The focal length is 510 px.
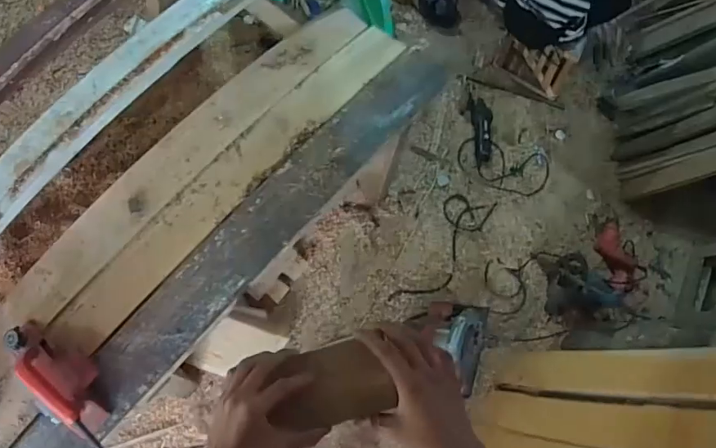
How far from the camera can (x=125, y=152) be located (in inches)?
56.45

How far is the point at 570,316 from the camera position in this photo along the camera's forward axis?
1576 mm

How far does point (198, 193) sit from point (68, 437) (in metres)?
0.59

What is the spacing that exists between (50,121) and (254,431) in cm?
98.0

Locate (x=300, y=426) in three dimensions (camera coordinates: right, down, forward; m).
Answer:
(-0.058, 0.210, 0.493)

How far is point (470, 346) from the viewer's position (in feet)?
4.85

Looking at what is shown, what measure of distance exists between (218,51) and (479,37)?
108.3 cm

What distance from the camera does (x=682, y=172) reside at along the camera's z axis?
1649mm

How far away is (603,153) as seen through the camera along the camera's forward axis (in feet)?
6.34

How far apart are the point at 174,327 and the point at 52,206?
787 mm

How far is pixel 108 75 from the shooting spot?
3.555 feet

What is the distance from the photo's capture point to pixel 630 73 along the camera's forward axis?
2.02 metres

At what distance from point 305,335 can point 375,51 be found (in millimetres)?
842

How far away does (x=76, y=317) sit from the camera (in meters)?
0.92

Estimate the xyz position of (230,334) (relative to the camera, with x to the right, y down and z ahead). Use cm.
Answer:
(-34.4, 30.0, 131.4)

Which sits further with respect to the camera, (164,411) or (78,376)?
(164,411)

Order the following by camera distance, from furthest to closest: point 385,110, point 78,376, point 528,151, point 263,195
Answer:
point 528,151
point 385,110
point 263,195
point 78,376

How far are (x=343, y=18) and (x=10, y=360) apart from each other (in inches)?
46.33

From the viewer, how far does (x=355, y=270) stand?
1585 millimetres

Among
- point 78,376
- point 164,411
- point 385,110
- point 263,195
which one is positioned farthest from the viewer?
point 164,411

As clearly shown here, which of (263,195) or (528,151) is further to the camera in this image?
(528,151)

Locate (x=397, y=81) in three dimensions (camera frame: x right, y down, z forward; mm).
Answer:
(99, -346, 1197)
